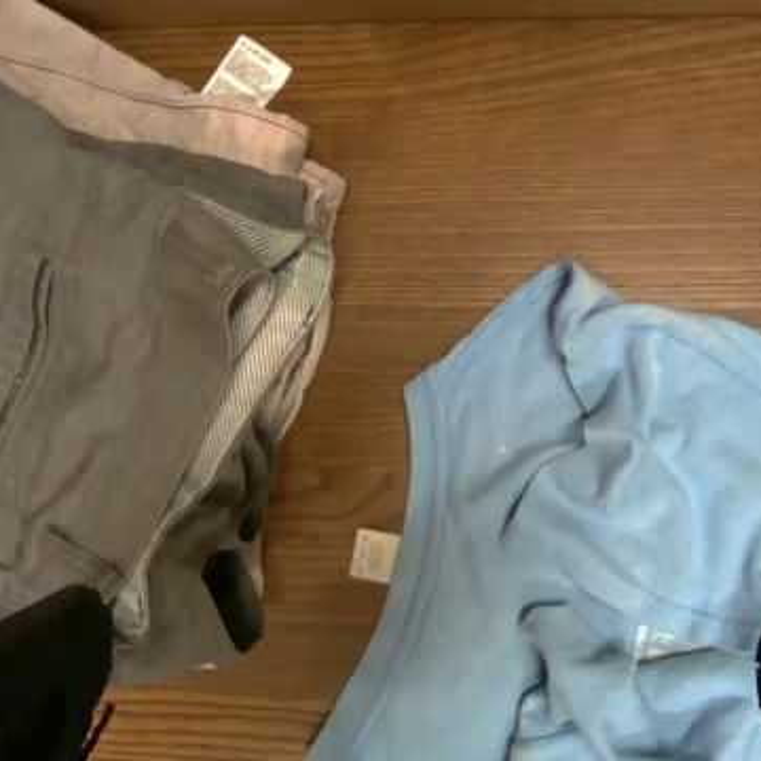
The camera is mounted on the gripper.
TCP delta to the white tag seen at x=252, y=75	Left 10.8cm / up 5.8cm / forward 35.9cm.
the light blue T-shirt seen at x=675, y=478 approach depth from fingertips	22.4cm.
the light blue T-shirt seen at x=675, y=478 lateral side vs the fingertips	Right.
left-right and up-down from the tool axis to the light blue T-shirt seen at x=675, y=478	Right 12.1cm / down 12.7cm.
